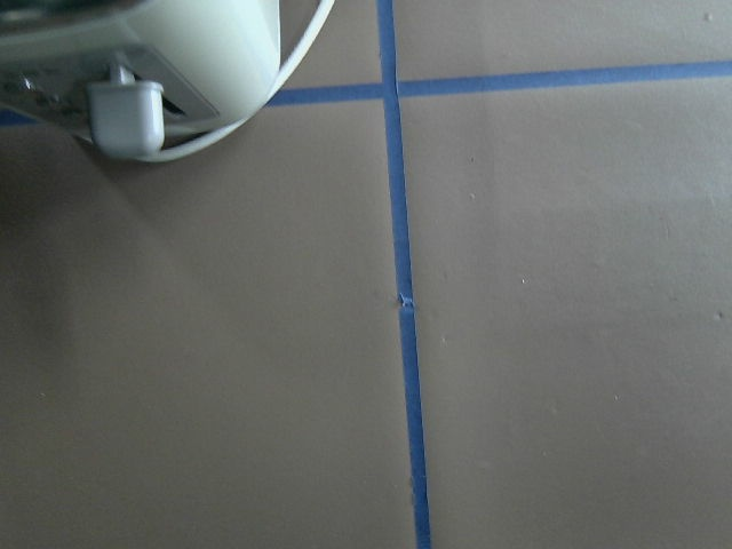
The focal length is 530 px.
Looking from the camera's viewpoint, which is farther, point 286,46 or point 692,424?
point 692,424

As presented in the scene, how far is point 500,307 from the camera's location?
0.34 m

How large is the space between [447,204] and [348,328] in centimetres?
10.2

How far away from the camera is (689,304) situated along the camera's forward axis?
0.35 metres

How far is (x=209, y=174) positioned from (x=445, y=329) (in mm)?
179

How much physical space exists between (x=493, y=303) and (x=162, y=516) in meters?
0.26

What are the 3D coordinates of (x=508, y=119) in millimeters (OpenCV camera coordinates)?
(90, -100, 337)

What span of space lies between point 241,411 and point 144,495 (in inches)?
3.30

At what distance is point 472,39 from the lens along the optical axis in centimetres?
33.4

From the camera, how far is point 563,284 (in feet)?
1.13

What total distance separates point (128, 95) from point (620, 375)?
32.3cm

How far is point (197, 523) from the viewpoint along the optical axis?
0.34 metres

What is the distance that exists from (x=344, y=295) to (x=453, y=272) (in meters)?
0.07

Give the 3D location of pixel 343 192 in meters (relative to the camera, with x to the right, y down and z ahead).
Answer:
(-0.014, -0.054, 0.337)

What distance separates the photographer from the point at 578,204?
0.34 m

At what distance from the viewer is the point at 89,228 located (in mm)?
333

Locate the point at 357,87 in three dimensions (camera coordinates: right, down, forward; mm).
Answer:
(-6, -119, 334)

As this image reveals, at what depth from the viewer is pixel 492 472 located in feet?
1.14

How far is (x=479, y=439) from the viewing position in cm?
34.7
